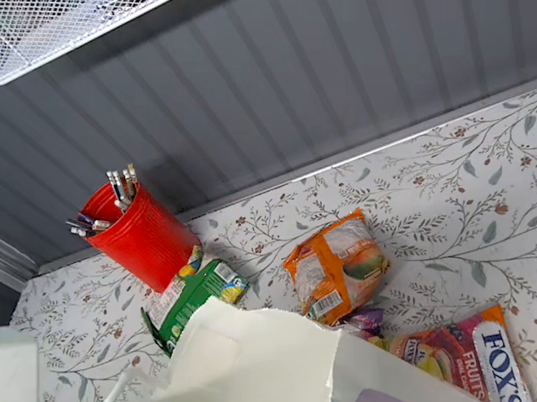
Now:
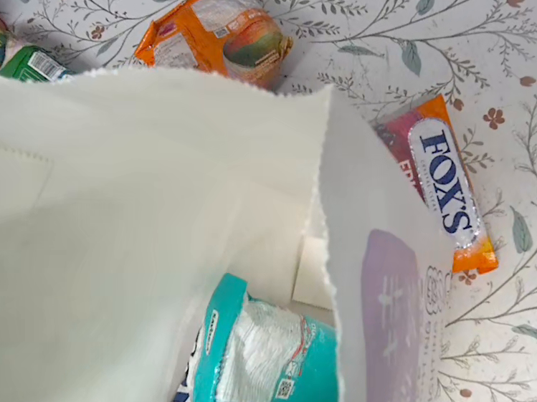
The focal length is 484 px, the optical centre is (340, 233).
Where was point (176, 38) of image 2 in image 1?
[312, 257]
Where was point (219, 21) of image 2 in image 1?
[342, 246]
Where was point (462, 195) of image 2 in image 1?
[515, 381]
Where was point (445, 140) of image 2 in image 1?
[501, 338]
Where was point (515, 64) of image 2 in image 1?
out of view
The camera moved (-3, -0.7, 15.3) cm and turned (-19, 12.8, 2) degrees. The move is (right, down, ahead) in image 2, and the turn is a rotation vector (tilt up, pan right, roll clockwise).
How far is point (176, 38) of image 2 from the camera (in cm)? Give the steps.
In image 1: (312, 257)
Lens distortion: small, but non-square pixels can throw off triangulation
Depth by eye ≈ 43.8 cm
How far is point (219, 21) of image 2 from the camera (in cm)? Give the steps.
In image 1: (342, 246)
Lens distortion: small, but non-square pixels can throw off triangulation
Depth by eye ≈ 43.1 cm
